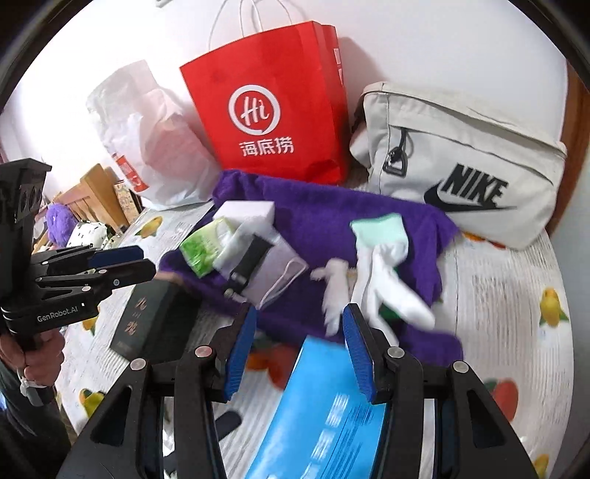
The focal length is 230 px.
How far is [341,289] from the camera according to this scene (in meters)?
0.212

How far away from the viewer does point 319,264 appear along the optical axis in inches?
10.93

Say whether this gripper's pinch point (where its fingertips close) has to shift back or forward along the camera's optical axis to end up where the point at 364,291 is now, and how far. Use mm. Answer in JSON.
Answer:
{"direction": "forward", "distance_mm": 69}

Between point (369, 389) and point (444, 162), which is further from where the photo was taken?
point (444, 162)

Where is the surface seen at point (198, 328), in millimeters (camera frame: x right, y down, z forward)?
(-128, 98, 254)

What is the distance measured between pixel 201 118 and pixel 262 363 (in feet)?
1.261

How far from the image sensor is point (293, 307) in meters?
0.245

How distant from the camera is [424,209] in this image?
0.856 feet

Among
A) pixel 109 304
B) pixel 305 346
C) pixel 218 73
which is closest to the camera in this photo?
pixel 305 346

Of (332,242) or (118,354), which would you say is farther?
(332,242)

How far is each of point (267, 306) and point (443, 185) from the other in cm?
26.0

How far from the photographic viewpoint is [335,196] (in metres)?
0.319

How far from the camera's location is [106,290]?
0.378ft

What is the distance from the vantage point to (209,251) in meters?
0.283

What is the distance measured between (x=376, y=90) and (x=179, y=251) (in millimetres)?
351

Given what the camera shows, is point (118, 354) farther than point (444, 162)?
No

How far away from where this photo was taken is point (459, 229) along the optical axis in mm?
262

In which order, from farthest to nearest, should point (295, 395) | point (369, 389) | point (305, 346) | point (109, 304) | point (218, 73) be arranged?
point (109, 304)
point (218, 73)
point (305, 346)
point (295, 395)
point (369, 389)

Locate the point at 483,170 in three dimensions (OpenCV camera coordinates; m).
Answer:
(0.224, -0.098, 0.197)

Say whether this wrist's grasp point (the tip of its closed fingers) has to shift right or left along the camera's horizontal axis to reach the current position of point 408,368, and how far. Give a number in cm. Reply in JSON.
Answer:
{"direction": "right", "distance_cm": 3.7}

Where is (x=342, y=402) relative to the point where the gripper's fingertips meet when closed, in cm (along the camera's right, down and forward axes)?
(2.8, 6.8, 0.1)

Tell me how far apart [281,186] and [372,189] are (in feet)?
0.464

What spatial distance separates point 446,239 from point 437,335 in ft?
0.420

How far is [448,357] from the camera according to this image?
0.532 ft

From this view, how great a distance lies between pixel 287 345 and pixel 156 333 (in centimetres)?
14.2

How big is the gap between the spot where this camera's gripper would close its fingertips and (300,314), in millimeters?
114

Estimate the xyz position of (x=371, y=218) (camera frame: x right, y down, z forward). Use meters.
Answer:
(0.097, -0.044, 0.296)
